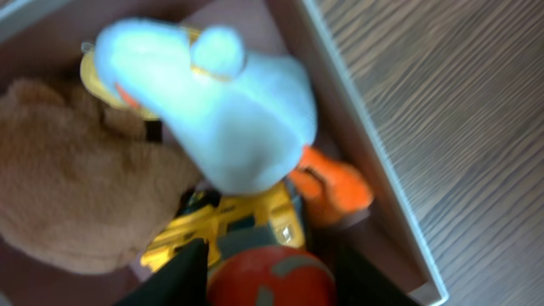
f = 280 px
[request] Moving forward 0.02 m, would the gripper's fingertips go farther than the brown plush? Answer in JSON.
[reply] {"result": false}
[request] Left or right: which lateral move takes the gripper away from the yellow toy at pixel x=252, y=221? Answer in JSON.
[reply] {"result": "right"}
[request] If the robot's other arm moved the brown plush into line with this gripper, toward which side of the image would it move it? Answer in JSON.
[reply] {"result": "right"}
